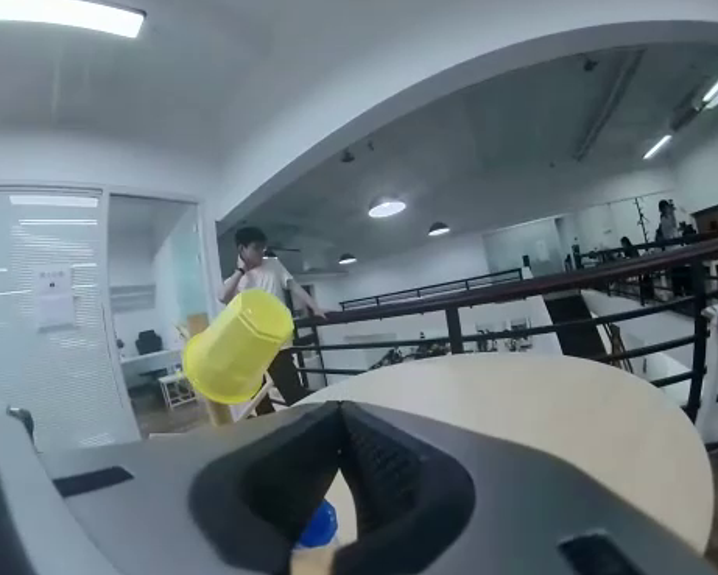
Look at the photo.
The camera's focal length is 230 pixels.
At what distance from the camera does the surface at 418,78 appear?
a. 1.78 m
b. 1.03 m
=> b. 1.03 m
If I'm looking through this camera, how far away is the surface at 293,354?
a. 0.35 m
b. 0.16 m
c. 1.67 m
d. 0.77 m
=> c. 1.67 m
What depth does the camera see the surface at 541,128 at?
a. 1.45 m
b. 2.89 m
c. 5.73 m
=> b. 2.89 m
